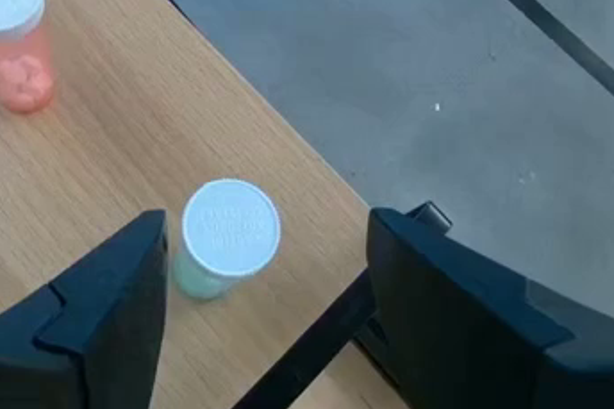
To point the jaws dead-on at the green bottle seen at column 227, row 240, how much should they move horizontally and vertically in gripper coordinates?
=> left 0.9 centimetres and down 2.3 centimetres
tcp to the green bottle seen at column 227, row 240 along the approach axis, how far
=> 3.6 centimetres
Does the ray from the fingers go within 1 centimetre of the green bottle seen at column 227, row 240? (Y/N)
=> N
